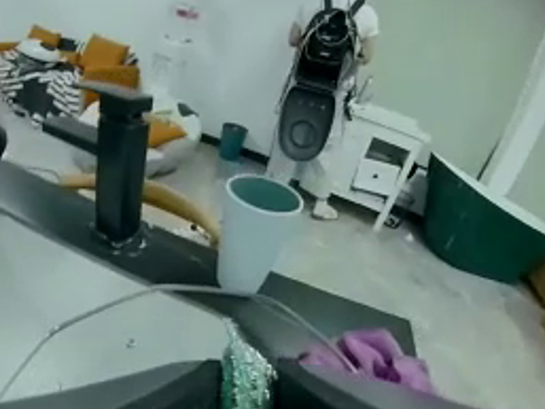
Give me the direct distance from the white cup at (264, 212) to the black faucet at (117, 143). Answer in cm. Just about 17.0 centimeters.
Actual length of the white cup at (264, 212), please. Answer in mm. That's around 128 millimeters.
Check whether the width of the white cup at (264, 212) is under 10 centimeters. Yep
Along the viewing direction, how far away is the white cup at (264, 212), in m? Estimated at 0.292 meters.
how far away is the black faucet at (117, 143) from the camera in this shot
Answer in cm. Roughly 31.5 centimeters from the viewpoint.
